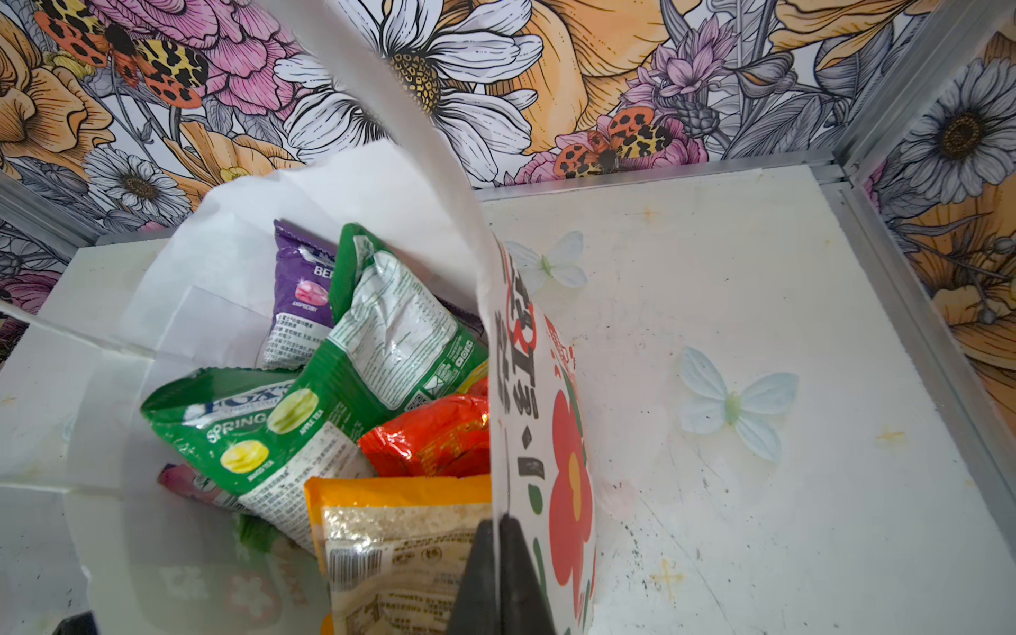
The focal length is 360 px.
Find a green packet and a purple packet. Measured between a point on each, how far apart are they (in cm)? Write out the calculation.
Green packet: at (397, 355), depth ~ 16.4 cm
Purple packet: at (305, 259), depth ~ 17.9 cm
Difference in the image plane ~ 6.8 cm
Depth difference = 17.9 - 16.4 = 1.5 cm
Distance = sqrt(difference in the image plane**2 + depth difference**2) = sqrt(6.8**2 + 1.5**2) = 7.0 cm
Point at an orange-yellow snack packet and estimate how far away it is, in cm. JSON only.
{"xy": [393, 530], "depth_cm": 11.4}
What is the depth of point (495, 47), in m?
0.379
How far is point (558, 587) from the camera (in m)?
0.114
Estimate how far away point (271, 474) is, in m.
0.134
